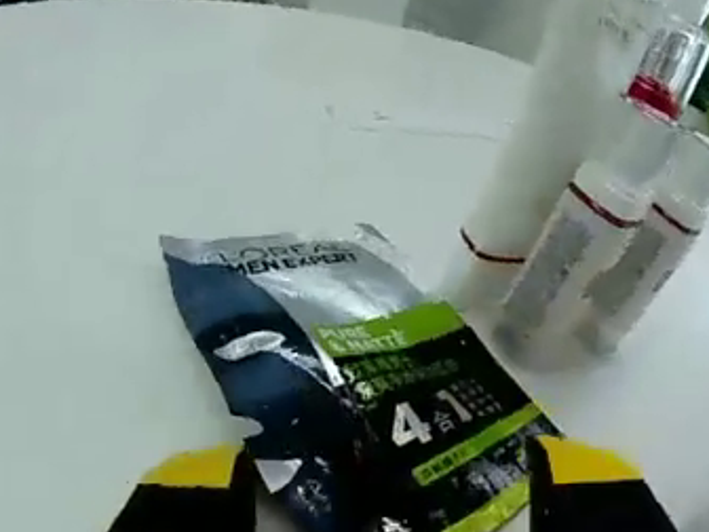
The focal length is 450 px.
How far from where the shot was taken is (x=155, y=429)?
122 millimetres

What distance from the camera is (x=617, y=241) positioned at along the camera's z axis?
14.0 cm

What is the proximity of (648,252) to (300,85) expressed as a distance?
0.334 meters

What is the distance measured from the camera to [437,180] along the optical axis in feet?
1.006

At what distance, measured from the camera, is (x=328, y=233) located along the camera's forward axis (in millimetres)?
223

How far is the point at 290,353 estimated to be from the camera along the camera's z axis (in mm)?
147

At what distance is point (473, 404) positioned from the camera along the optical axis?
0.155 metres

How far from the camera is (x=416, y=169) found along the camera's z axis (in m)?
0.309

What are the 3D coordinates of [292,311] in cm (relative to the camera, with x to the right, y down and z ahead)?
(-2.3, 1.7, 16.6)

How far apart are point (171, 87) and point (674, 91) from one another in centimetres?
34.4

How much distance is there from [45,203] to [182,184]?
0.249 feet

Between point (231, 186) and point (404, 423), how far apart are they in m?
0.155

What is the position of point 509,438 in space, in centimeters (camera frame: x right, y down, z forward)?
(5.6, 6.4, 14.8)

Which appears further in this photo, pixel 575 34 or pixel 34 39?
pixel 34 39

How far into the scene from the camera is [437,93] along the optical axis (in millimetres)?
498

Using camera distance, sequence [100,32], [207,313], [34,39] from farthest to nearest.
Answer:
[100,32], [34,39], [207,313]

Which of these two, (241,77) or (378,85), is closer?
(241,77)

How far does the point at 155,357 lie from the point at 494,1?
3.165 m

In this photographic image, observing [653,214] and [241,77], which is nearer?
[653,214]

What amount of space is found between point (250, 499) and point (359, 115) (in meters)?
0.329

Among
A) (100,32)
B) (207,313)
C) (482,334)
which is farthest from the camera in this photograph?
(100,32)

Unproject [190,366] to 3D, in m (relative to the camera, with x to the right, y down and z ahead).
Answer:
(-0.056, 0.035, 0.144)

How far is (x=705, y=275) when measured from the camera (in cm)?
32.6
